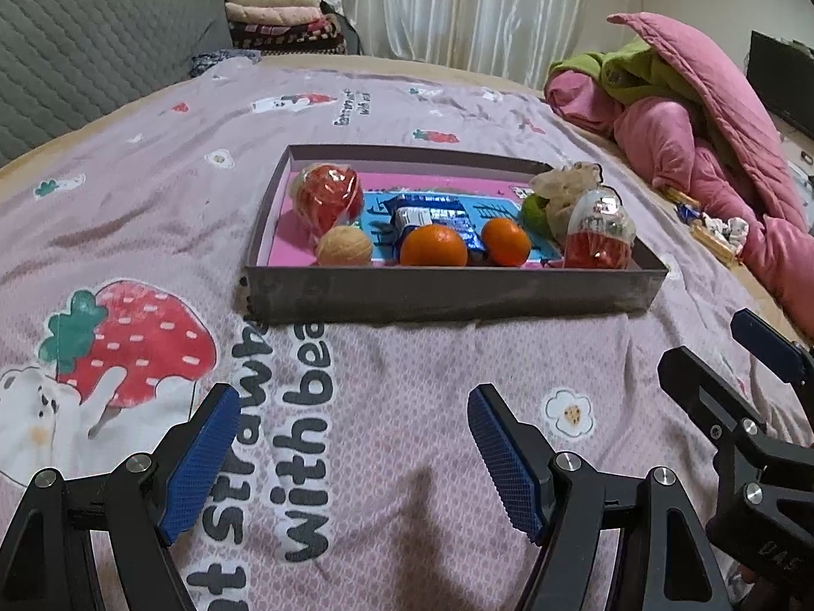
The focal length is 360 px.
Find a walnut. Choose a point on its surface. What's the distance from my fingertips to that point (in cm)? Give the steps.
Where the fingertips would meet: pixel (356, 386), depth ~ 13.1 cm
Walnut: pixel (344, 246), depth ~ 20.6 cm
Ahead = object depth - fingertip depth = 20.6 - 13.1 = 7.5 cm
Right of the fingertips ~ -0.7 cm
Down from the fingertips ~ -6.1 cm
Straight-line distance = sqrt(ahead**2 + right**2 + down**2) = sqrt(7.5**2 + (-0.7)**2 + (-6.1)**2) = 9.7 cm
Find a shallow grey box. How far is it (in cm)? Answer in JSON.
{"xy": [451, 295], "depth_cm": 19.4}
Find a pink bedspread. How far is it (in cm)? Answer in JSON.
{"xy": [375, 418], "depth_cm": 15.7}
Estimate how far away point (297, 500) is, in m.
0.12
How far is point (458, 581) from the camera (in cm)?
9.7
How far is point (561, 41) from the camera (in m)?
2.08
